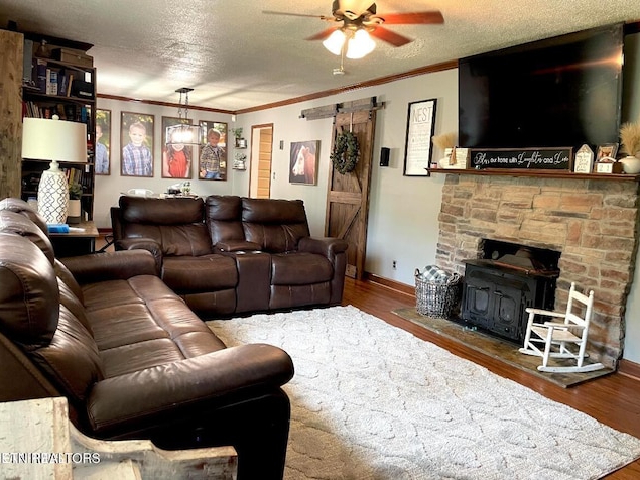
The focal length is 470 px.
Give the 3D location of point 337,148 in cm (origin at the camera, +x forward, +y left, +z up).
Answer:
(594, -22, 117)

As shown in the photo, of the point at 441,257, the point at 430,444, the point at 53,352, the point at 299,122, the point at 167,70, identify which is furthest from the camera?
the point at 299,122

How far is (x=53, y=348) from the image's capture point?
1.28 metres

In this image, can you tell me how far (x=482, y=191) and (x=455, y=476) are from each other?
286 centimetres

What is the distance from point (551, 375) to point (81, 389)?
9.63 feet

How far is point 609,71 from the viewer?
127 inches

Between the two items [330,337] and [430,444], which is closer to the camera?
[430,444]

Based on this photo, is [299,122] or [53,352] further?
[299,122]

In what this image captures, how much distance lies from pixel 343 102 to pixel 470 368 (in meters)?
4.12

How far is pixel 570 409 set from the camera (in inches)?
106

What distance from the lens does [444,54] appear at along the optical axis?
434cm

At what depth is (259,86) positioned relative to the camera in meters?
6.50

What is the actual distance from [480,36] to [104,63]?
437cm

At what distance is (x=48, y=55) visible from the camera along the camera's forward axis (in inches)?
182

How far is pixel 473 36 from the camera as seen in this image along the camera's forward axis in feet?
12.3

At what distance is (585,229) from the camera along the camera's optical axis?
11.4 ft

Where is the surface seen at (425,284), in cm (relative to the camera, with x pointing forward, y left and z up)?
(431, -98, -42)

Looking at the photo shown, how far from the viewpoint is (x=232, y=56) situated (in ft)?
16.1

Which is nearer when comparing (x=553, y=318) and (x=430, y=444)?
(x=430, y=444)

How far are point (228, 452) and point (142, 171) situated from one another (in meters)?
8.44

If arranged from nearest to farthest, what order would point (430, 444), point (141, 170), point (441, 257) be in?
point (430, 444)
point (441, 257)
point (141, 170)

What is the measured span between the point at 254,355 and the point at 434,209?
367cm

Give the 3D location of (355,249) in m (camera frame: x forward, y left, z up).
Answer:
(5.92, -0.45, -0.12)
